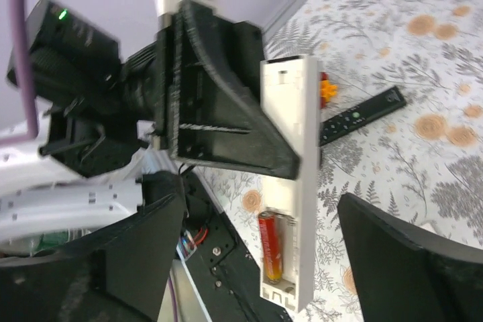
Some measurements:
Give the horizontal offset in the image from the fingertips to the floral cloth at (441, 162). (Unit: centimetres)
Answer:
24.4 centimeters right
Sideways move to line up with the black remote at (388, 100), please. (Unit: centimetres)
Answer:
19.3 centimeters right
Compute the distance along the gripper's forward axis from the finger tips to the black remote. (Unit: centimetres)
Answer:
27.5 centimeters
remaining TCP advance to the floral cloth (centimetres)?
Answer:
17.0 centimeters
